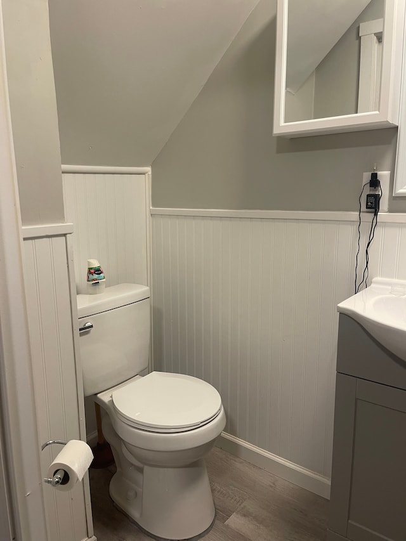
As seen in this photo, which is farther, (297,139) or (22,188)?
(297,139)

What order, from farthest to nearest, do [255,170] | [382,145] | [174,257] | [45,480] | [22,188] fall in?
[174,257], [255,170], [382,145], [22,188], [45,480]

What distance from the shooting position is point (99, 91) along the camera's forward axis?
5.48ft

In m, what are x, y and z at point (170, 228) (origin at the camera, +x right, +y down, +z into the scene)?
(-0.16, -0.21, 2.16)

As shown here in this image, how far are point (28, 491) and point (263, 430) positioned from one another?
4.91 ft

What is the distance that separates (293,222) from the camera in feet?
5.68

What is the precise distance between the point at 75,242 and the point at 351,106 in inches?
48.0

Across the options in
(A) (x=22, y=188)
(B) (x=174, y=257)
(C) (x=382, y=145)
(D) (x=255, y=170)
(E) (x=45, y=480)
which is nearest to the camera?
(E) (x=45, y=480)

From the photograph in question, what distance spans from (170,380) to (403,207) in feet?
3.56

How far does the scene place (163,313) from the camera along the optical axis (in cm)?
227

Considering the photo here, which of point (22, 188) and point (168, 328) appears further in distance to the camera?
point (168, 328)

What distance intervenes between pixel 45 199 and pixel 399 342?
1.03 m

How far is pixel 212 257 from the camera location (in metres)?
2.02

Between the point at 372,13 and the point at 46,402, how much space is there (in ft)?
5.17

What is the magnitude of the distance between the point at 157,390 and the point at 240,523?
0.58m

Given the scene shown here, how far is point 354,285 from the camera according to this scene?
1611 millimetres

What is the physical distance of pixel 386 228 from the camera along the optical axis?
4.96 feet

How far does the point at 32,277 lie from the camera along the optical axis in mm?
1241

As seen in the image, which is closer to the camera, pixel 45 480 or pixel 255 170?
pixel 45 480

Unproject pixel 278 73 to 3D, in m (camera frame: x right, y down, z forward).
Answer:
(0.26, -0.69, 1.54)

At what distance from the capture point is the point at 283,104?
1.55 m

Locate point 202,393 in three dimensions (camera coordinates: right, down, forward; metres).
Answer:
(0.00, 0.47, 1.68)

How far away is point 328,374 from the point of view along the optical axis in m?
1.72
